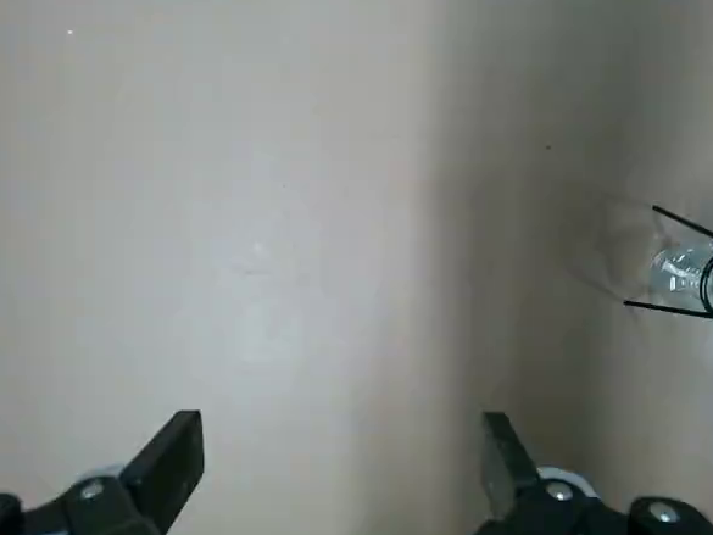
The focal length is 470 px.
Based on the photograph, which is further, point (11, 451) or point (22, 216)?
point (11, 451)

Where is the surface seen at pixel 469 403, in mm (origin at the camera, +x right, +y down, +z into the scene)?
(141, 170, 586)

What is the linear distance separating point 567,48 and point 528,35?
45 mm

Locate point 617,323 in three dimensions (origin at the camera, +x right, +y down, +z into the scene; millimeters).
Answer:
(315, 68, 561)

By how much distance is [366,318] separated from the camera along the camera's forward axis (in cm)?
57.0

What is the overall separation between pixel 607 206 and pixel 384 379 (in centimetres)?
33.3

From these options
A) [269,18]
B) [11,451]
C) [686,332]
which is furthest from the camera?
[11,451]

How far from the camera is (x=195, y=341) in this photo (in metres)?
0.583

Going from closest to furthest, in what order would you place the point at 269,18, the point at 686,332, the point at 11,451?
the point at 269,18 < the point at 686,332 < the point at 11,451

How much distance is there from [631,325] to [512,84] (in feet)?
1.052

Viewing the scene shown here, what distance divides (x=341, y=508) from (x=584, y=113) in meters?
0.570

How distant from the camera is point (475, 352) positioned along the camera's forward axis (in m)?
0.574

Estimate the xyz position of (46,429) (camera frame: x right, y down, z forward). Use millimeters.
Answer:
(-396, 208, 613)

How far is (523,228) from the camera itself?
1.781 ft

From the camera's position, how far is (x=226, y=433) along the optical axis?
0.605 m

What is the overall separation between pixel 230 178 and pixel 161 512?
46.7 centimetres

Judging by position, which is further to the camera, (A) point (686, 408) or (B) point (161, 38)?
(A) point (686, 408)

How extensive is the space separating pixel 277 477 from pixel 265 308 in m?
0.227

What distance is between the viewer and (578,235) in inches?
21.35

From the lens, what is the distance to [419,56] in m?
0.512

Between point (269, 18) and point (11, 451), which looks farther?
point (11, 451)

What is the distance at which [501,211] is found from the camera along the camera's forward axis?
0.540 m

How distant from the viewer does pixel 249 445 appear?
608mm
